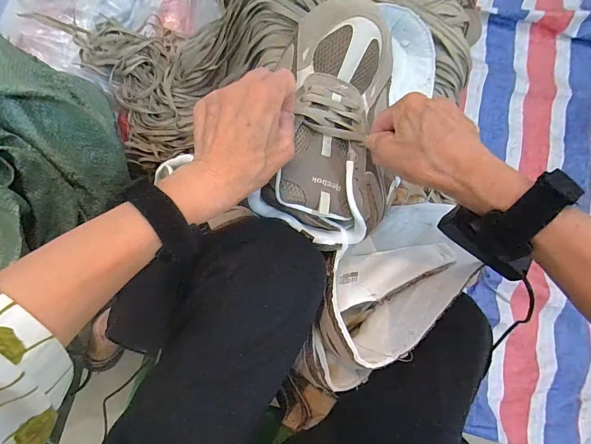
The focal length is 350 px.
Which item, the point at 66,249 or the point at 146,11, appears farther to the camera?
the point at 146,11

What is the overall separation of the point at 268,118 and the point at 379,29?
0.162 m

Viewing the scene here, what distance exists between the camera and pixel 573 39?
2.902ft

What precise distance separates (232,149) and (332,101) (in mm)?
137

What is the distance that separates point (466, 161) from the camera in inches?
9.60

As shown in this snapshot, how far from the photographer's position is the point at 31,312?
179 millimetres

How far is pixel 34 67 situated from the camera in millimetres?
399

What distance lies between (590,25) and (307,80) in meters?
0.929

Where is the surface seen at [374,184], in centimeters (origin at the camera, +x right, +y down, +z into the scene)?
(7.9, -3.9, 36.7)

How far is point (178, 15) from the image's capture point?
2.330 feet

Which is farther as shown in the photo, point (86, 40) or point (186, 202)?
point (86, 40)

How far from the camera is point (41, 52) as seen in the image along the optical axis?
0.632m

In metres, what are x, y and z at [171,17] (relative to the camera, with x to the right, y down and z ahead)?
(-0.251, -0.410, 0.705)

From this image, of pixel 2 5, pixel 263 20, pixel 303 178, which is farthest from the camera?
pixel 2 5

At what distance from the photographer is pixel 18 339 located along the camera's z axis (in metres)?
0.174

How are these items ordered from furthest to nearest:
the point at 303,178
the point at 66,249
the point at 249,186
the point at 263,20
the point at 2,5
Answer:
the point at 2,5, the point at 263,20, the point at 303,178, the point at 249,186, the point at 66,249

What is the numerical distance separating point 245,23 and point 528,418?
958 mm

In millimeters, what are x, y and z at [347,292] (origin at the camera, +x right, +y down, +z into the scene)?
(57, 77, 390)

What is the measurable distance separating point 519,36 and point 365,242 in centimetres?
77.3

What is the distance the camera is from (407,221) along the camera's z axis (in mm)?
438

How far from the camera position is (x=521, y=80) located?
0.858m

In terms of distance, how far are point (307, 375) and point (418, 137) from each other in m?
0.265
